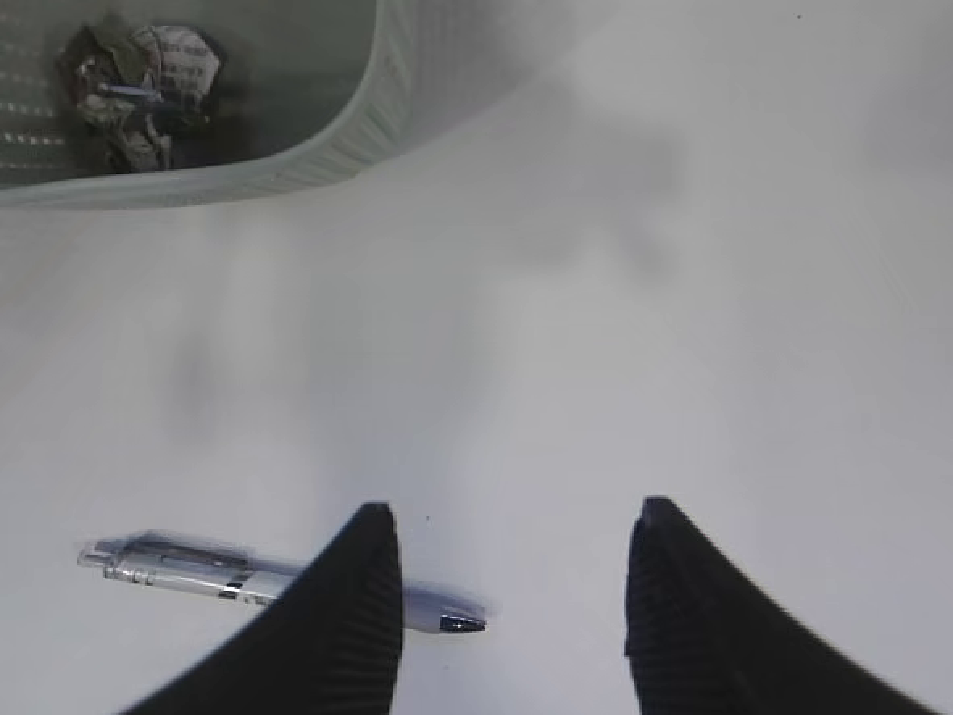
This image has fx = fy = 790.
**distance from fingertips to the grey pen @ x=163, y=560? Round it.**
Around 22 cm.

